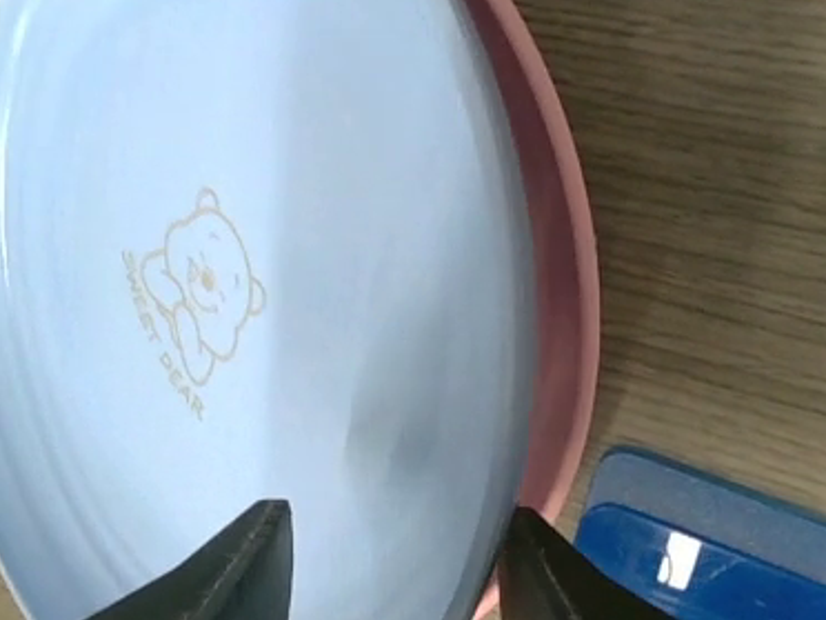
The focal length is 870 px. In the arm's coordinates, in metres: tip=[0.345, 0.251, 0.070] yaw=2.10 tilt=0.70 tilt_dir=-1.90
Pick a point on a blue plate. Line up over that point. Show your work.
Blue plate: pixel (218, 234)
Going straight down, the gripper lands at: (426, 486)
Gap right in the picture ~ -0.058 m
Gap up in the picture ~ 0.038 m
Picture right, in the arm's axes = (cos(yaw), sin(yaw)) = (cos(2.10), sin(2.10)) = (-0.505, 0.863)
Picture up, in the arm's axes = (-sin(yaw), cos(yaw)) = (-0.863, -0.505)
Move = gap right * picture right + gap up * picture up = -0.058 * (-0.505, 0.863) + 0.038 * (-0.863, -0.505) = (-0.004, -0.069) m
Target = tip + move = (0.345, 0.251) + (-0.004, -0.069) = (0.341, 0.182) m
Length of the move = sqrt((-0.004)**2 + (-0.069)**2) = 0.069 m
Lined up before the move (within 0.02 m)? 0.069 >= 0.02, so no
